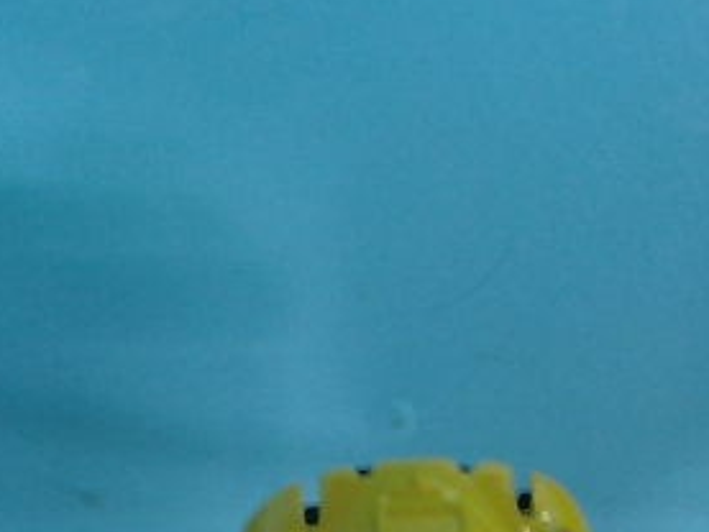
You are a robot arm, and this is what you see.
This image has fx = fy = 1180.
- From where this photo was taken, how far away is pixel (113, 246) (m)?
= 0.208
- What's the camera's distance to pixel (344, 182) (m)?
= 0.206
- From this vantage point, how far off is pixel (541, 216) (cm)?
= 21.2
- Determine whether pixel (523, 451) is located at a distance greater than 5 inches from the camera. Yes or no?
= Yes.
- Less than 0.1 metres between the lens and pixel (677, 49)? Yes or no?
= No.
